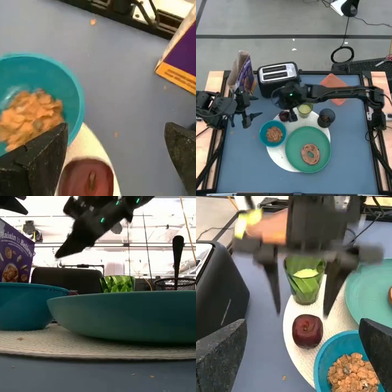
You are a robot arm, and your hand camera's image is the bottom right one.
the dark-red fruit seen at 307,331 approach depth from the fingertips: 0.18 m
